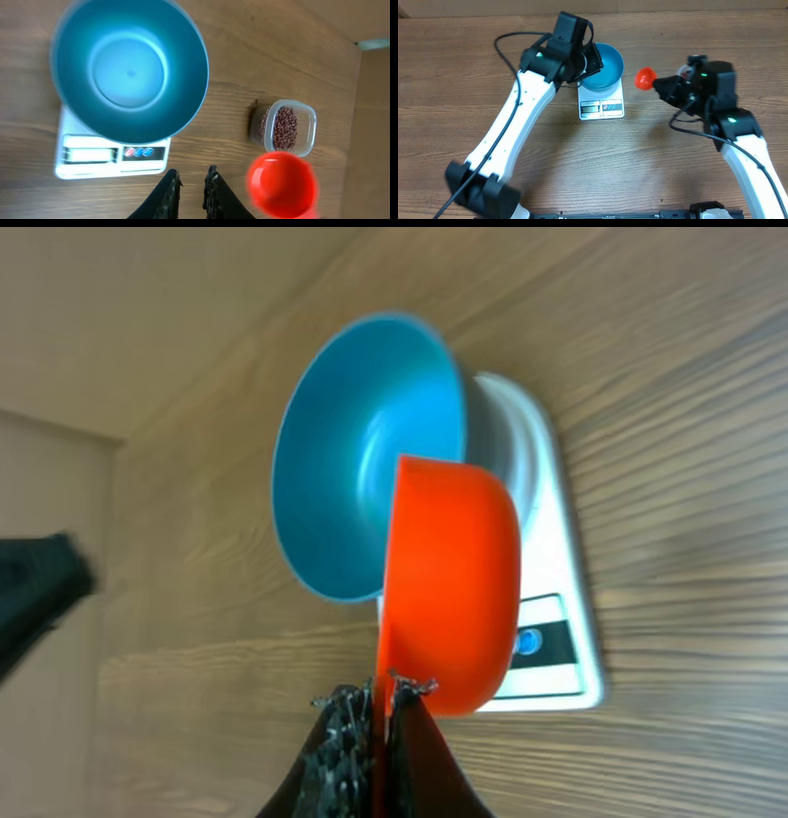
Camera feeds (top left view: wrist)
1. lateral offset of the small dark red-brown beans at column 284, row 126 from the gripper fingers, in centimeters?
20.0 cm right
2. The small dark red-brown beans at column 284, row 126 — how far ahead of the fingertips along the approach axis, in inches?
12.2 in
